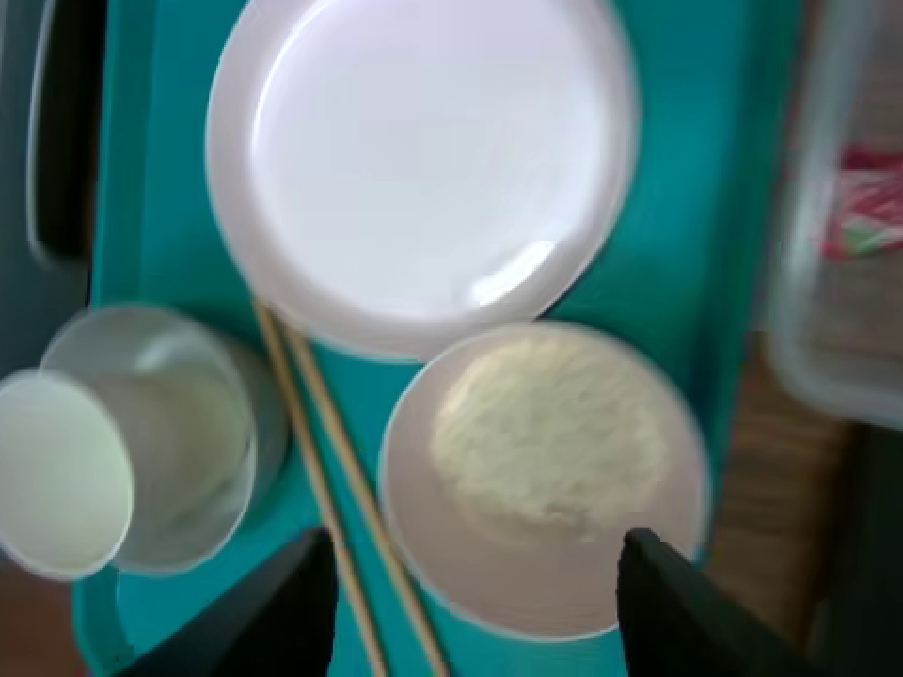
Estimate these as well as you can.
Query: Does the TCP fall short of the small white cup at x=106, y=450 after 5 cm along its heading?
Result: Yes.
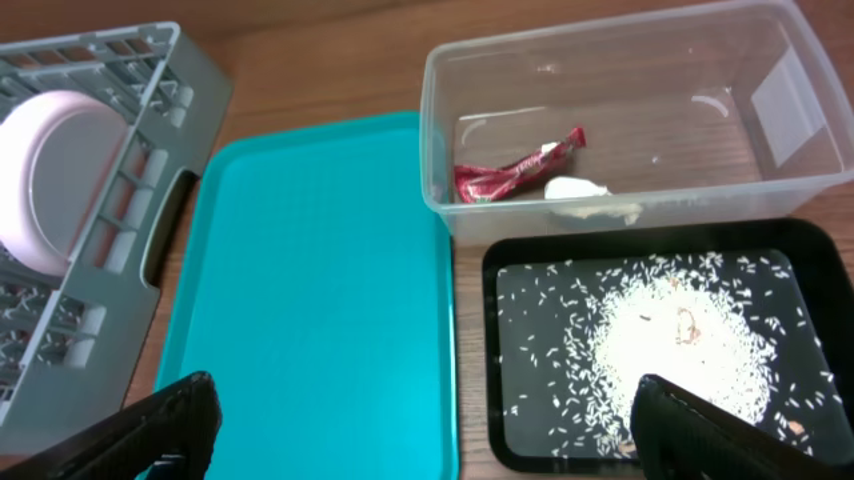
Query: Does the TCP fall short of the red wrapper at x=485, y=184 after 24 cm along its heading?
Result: Yes.
